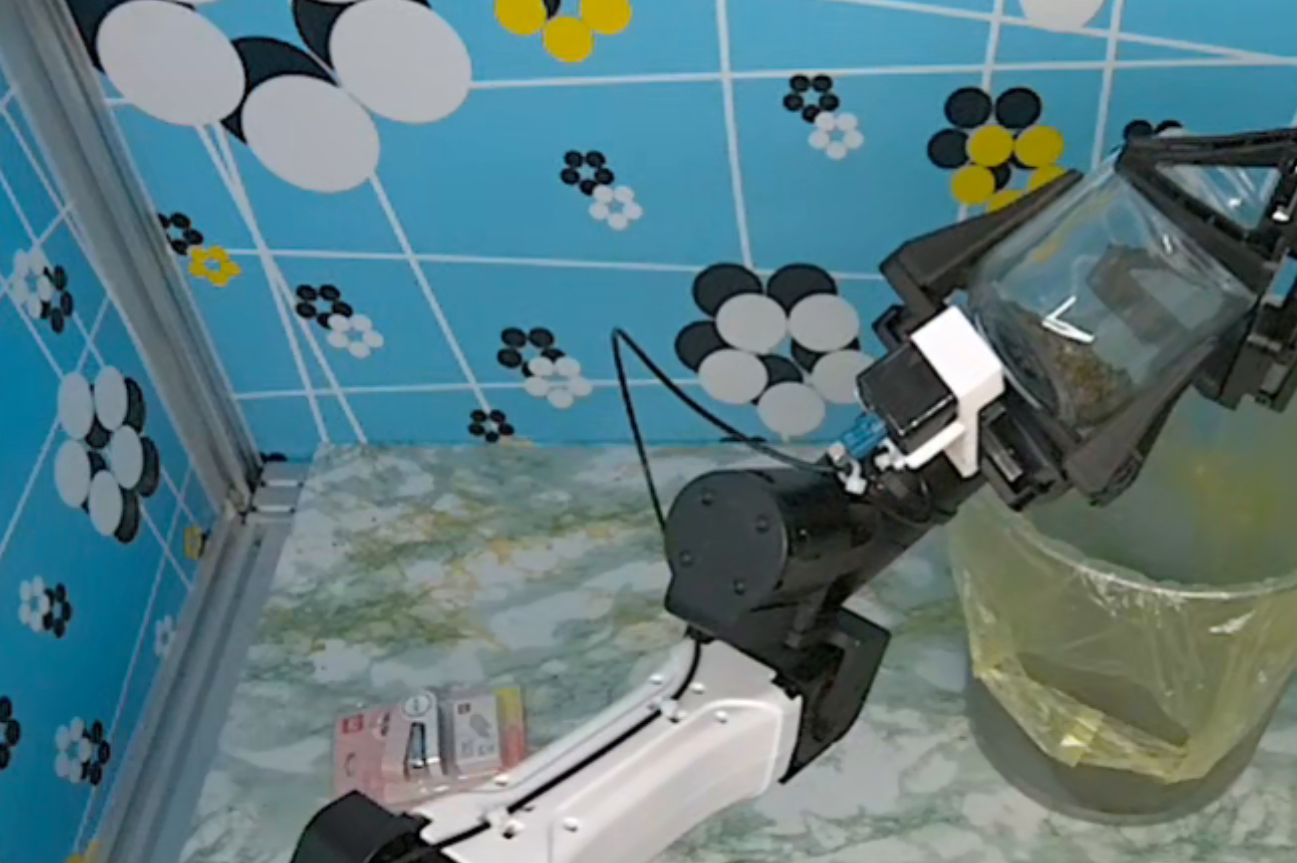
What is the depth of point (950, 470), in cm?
61.9
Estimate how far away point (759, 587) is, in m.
0.579
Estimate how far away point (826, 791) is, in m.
1.042
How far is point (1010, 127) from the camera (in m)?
1.035
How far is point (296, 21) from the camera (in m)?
0.966
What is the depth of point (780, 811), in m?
1.025
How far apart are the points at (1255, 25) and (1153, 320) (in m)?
0.447
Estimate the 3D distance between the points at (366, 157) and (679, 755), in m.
0.645
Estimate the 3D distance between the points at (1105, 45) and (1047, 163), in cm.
9.8
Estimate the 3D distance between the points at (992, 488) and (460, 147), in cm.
61.8
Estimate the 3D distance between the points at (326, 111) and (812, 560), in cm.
63.7
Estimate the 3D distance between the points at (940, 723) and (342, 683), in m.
0.446
